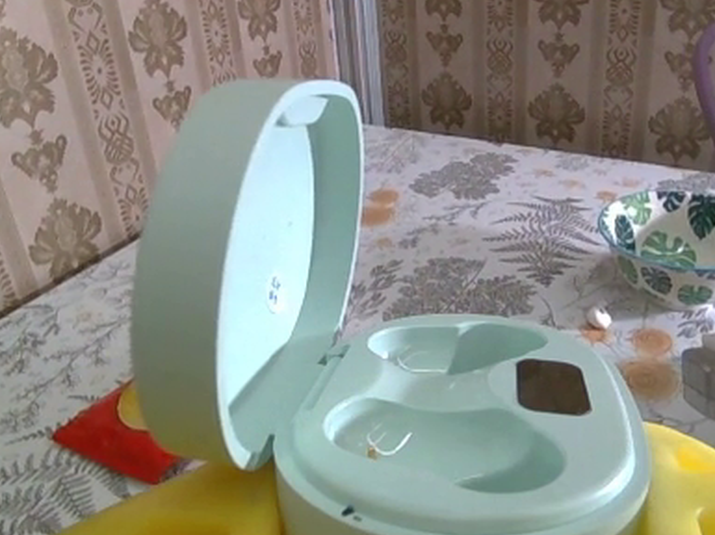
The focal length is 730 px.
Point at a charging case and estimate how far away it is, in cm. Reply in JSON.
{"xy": [461, 456], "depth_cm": 7.9}
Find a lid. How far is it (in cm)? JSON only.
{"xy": [210, 359], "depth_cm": 7.1}
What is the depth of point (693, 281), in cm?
47.5
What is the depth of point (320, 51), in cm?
86.9
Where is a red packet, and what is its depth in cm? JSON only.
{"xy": [106, 431], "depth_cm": 40.2}
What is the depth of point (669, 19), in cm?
74.4
